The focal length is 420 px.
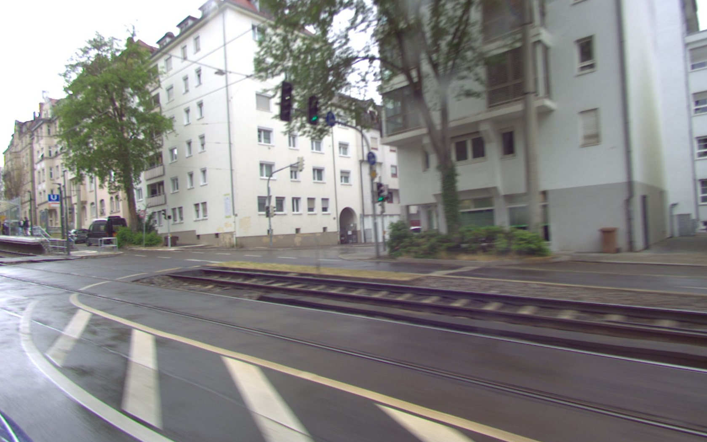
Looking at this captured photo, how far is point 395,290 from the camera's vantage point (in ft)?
31.0

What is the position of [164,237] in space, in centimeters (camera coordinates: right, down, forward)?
(-1819, 152, 4001)

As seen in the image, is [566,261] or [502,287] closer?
[502,287]

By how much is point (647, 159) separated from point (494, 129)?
6.50 m

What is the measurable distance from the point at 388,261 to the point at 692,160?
2535 centimetres

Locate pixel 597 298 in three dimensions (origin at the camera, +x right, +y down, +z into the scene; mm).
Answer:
(4462, 1386, 7784)

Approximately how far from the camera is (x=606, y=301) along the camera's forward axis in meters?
7.57

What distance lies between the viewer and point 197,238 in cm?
3617

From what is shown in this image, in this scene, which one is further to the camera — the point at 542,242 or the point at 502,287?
the point at 542,242

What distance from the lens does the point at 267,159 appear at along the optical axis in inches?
1345

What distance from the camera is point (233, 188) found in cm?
3211

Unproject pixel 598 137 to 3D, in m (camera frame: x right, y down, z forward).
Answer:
(9.21, -3.04, 16.05)

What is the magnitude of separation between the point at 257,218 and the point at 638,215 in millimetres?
25187

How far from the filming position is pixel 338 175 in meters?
40.8

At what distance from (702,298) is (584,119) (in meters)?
10.8

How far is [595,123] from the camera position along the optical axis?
1611cm

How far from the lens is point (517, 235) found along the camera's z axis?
14.2 meters

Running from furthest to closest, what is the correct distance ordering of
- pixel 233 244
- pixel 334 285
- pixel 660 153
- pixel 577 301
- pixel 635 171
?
pixel 233 244 → pixel 660 153 → pixel 635 171 → pixel 334 285 → pixel 577 301

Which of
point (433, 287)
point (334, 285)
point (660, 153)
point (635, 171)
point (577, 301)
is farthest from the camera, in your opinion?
point (660, 153)

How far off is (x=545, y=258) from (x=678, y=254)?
13.6 ft

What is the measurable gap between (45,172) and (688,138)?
260 ft

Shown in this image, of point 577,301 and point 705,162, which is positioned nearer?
point 577,301

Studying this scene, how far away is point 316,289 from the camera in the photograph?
34.4 ft
